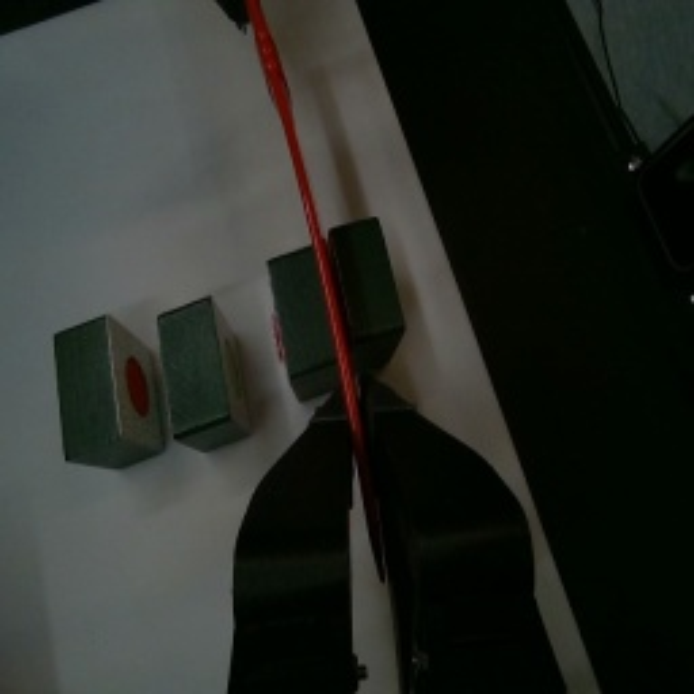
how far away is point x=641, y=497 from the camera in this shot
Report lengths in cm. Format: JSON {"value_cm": 16.4}
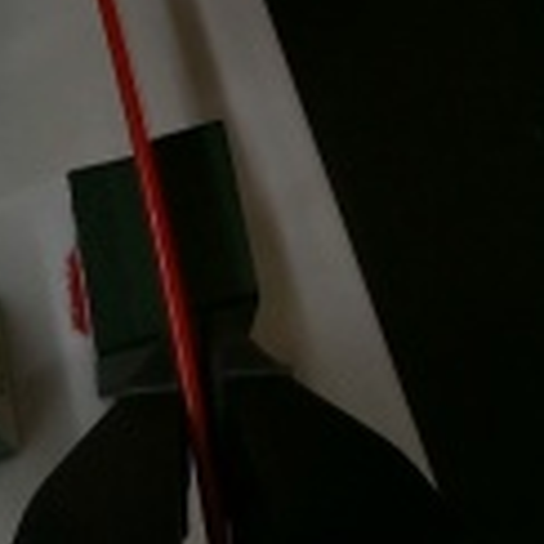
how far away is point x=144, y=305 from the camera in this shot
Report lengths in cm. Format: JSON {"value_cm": 14.8}
